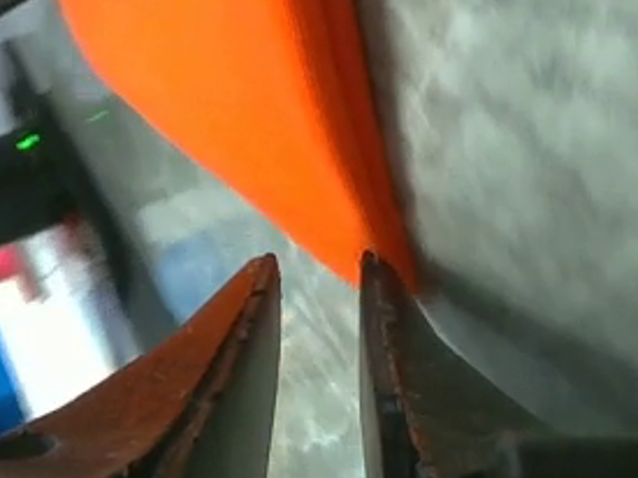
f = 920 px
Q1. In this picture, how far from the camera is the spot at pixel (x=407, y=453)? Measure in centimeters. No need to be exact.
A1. 7 cm

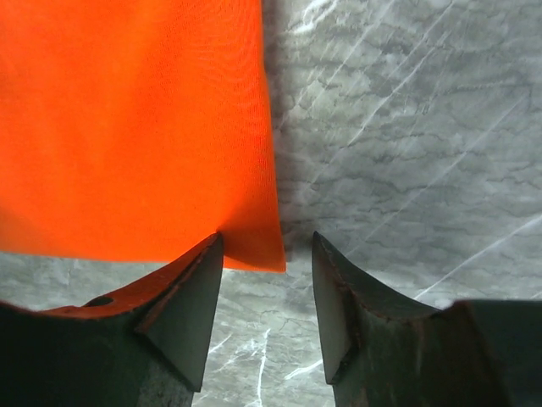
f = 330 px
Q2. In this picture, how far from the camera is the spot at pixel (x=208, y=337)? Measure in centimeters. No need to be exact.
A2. 12 cm

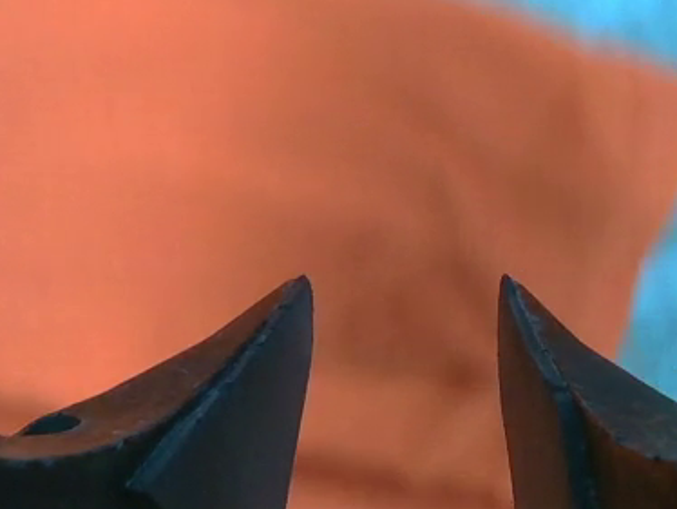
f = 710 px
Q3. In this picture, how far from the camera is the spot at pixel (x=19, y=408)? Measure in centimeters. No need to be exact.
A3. 17 cm

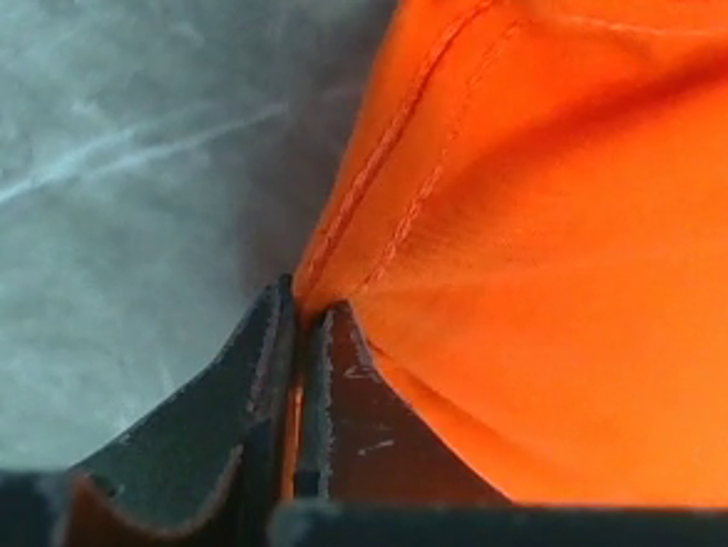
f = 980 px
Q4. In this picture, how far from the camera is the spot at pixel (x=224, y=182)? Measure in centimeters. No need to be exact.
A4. 17 cm

